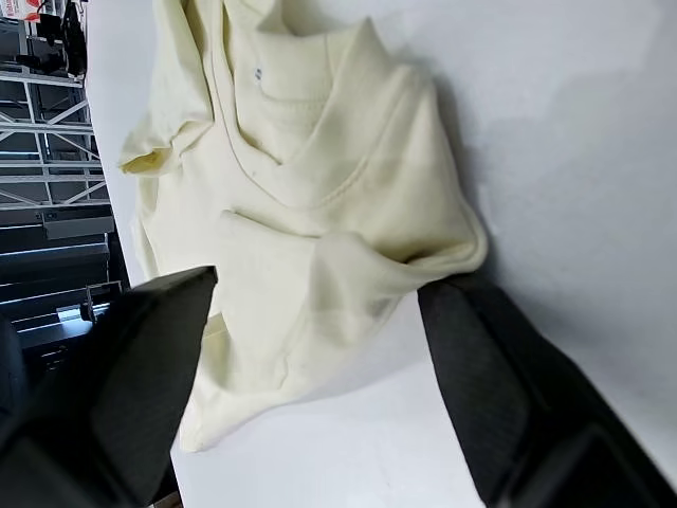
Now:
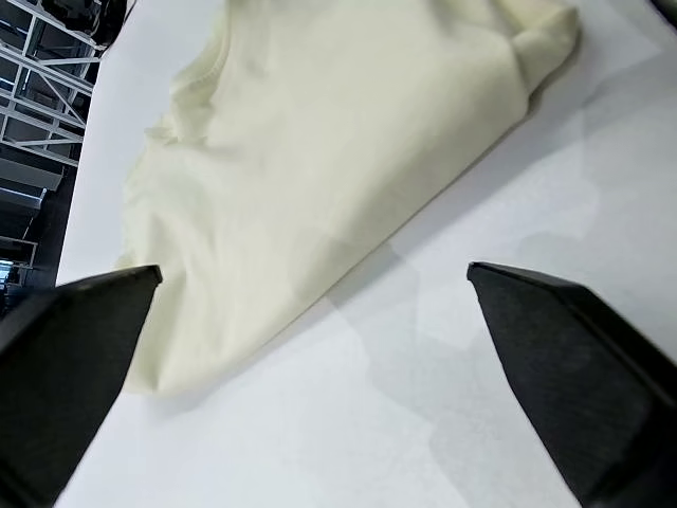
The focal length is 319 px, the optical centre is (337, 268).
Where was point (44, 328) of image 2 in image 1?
on the gripper
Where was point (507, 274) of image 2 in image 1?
on the gripper
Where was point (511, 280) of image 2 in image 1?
on the gripper
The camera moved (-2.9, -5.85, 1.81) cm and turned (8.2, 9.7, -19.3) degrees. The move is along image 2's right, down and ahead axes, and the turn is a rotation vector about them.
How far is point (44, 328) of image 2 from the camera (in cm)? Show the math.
Same point in image 1: it moves with the camera, so can't triangulate
Depth ≈ 5.8 cm
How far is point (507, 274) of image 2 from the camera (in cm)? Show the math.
Same point in image 1: it moves with the camera, so can't triangulate
Depth ≈ 7.8 cm
